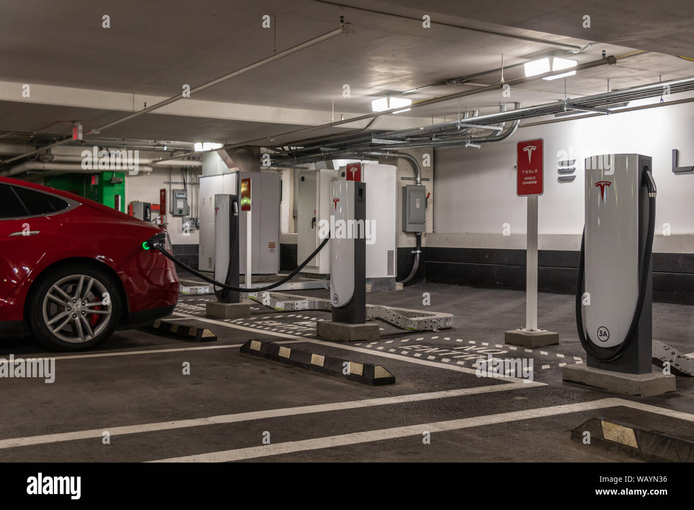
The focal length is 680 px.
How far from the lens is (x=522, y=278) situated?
46.9ft

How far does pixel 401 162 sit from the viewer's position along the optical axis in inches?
641

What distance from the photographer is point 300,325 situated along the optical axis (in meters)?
8.41

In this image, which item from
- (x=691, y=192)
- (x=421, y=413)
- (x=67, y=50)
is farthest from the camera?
(x=691, y=192)

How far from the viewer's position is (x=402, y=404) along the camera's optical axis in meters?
4.38

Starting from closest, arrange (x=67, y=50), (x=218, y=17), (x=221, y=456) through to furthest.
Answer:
1. (x=221, y=456)
2. (x=218, y=17)
3. (x=67, y=50)

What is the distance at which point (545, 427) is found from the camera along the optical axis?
384 cm

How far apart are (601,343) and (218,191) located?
13439 mm

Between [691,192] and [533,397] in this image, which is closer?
[533,397]

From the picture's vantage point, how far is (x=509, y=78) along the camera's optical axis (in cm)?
1102

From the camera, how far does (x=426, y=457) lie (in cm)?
323

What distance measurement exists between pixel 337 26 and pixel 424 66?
7.68 feet

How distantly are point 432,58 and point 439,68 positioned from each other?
658 mm

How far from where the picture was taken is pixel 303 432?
367 cm

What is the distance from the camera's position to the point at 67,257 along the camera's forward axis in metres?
5.74

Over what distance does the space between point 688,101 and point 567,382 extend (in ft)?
26.8

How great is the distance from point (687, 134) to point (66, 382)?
1051cm

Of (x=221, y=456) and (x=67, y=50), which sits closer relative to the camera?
(x=221, y=456)

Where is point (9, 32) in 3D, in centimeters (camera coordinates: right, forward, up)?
(-428, 857, 282)

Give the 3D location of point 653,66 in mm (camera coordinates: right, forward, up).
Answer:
(4650, 10242, 2853)

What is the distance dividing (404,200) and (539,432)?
40.7ft

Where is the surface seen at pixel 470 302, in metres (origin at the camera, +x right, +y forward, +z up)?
(2.17, 11.93, -0.83)

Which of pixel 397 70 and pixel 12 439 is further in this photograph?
pixel 397 70
